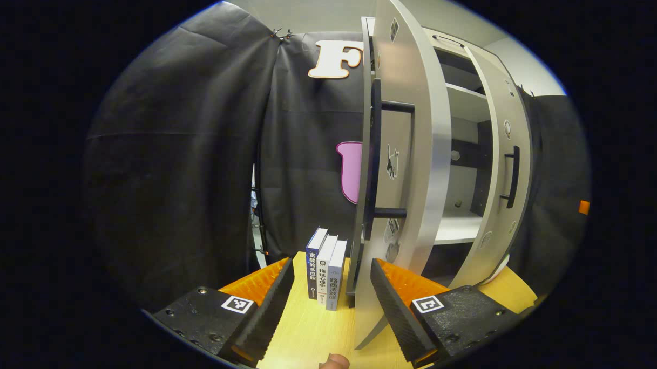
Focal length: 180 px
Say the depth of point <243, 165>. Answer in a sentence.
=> The z-distance from the camera to point <243, 165> is 56.3 cm.
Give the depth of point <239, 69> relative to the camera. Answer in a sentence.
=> The distance from the camera to point <239, 69> is 41.0 cm.
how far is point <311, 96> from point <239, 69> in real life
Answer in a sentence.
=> Point <239, 69> and point <311, 96> sit about 33.5 cm from each other.
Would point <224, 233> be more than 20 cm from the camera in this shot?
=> yes
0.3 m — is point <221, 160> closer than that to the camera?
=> no
